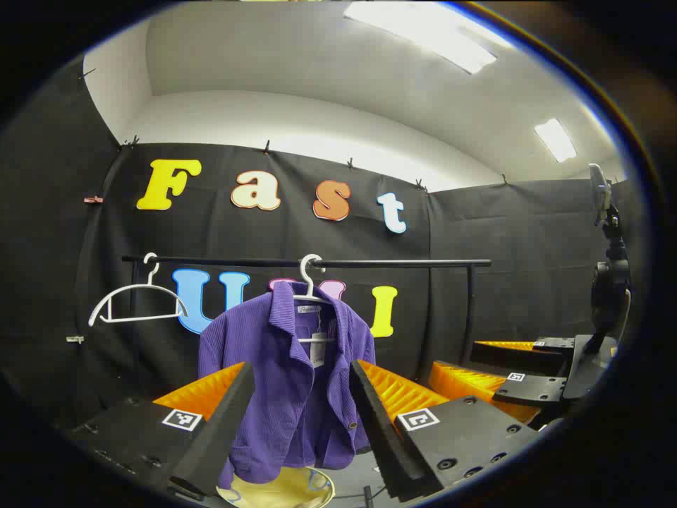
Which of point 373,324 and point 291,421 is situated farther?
point 373,324

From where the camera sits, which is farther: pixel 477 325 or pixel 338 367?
pixel 477 325

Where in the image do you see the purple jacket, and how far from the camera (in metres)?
(292, 381), 0.339 metres

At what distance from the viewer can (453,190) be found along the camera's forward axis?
1.039 meters

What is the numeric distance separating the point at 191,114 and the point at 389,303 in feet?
6.351

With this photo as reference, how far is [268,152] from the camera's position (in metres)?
1.049

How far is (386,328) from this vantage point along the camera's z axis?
3.411 feet

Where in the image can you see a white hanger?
[312, 298]

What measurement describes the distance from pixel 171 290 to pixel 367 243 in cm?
92.2

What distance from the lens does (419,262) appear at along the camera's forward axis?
1.411ft

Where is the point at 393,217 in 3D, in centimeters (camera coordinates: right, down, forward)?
(30.4, -22.0, 118.3)

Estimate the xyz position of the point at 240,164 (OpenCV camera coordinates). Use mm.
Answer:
(-474, -520, 969)

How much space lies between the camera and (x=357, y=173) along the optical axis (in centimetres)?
121.5

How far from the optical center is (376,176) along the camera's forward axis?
1.252 metres

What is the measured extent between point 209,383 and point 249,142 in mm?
1328

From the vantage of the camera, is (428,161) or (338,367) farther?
(428,161)

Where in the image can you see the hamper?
(281, 488)

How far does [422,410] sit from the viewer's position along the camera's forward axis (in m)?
0.072

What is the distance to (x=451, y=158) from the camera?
177.4 centimetres

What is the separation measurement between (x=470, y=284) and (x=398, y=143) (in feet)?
5.364
